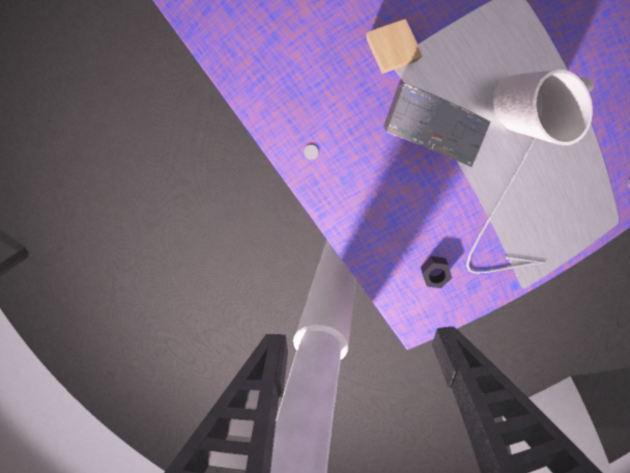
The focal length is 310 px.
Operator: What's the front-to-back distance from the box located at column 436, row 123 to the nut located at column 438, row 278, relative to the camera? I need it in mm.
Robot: 149 mm
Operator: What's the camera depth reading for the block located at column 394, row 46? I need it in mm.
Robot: 272 mm
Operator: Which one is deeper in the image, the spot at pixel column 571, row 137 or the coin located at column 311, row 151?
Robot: The coin located at column 311, row 151
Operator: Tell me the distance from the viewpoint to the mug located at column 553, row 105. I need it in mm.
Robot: 265 mm
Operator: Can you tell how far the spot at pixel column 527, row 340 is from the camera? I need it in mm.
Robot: 1231 mm
